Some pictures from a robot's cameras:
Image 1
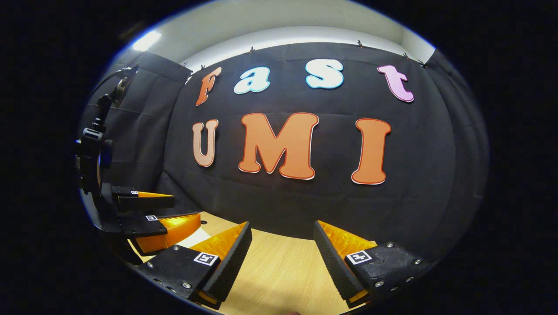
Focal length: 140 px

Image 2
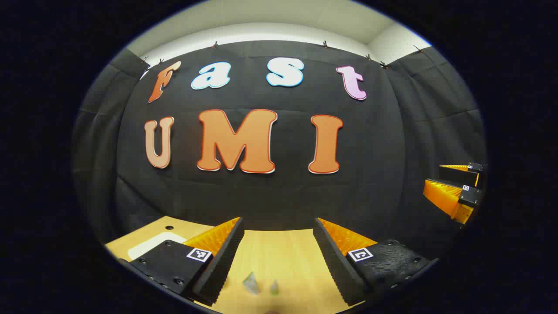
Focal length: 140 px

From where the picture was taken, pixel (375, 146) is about 0.666 m away.
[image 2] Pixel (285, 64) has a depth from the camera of 0.635 m.
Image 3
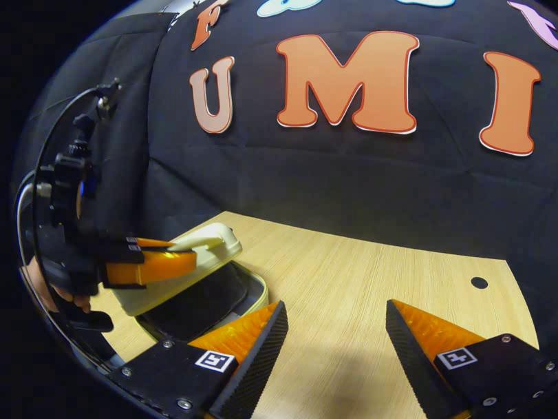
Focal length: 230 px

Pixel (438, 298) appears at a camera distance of 0.378 m.
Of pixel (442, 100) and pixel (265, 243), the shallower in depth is pixel (442, 100).
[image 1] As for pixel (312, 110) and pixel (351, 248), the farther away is pixel (312, 110).
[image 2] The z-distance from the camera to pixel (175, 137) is 0.589 m.
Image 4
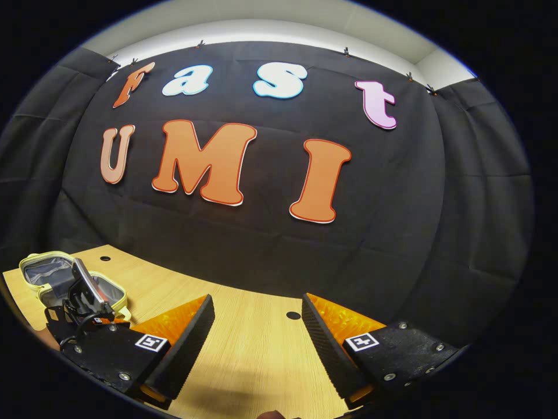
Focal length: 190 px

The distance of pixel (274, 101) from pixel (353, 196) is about 0.460 m.
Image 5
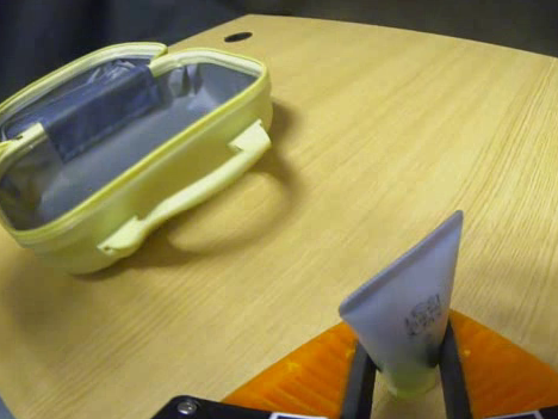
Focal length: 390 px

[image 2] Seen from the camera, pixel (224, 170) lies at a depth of 0.623 m.
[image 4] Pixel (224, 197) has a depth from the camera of 0.596 m.
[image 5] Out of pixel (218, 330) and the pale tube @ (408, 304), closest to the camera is the pale tube @ (408, 304).
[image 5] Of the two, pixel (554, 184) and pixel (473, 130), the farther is pixel (473, 130).
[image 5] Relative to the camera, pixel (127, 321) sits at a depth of 0.258 m.
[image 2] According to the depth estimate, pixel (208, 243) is 0.079 m from the camera.
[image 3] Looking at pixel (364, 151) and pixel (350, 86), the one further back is pixel (364, 151).
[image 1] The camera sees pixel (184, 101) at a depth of 0.855 m.
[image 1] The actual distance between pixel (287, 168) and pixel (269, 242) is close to 0.413 m.
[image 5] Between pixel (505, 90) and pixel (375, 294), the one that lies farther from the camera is pixel (505, 90).
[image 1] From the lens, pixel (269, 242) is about 0.567 m away.
